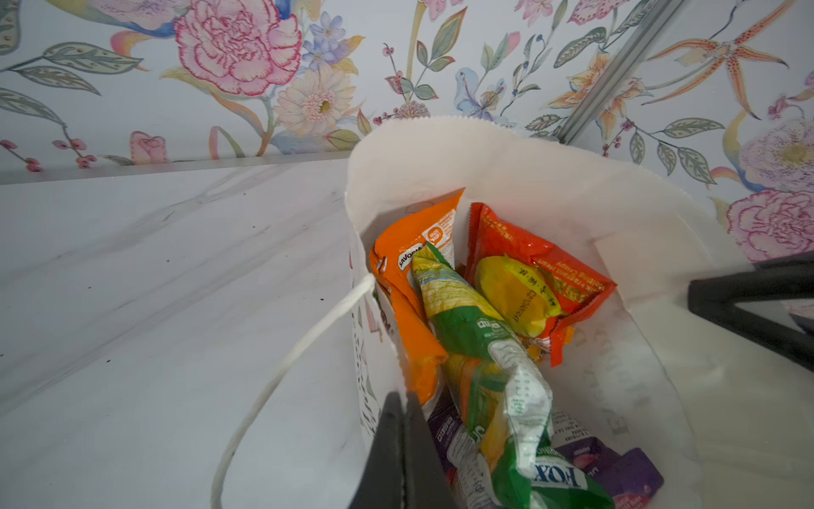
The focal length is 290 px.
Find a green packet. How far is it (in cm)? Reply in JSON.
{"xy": [498, 387], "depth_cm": 11.9}
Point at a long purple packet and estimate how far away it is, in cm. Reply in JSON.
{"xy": [631, 479], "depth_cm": 16.2}
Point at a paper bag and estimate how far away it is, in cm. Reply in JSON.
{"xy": [648, 219], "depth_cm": 14.7}
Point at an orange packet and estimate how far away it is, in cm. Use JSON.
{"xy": [581, 287], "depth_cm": 15.8}
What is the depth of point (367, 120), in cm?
54.6
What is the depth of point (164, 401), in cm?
30.5
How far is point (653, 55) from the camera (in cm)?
58.7
